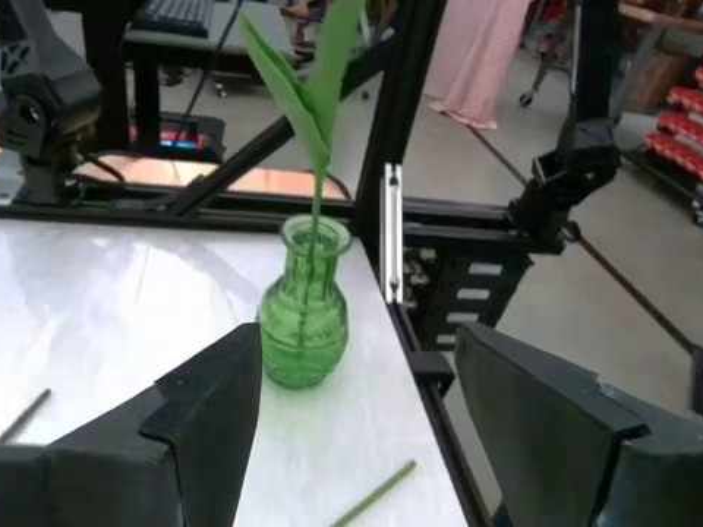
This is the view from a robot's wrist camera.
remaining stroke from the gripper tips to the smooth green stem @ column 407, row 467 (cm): 17.5
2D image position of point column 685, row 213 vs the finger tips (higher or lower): higher
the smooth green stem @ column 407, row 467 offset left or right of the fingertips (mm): right: 58
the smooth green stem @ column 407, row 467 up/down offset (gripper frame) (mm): down: 195
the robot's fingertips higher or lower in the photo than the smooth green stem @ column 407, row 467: higher
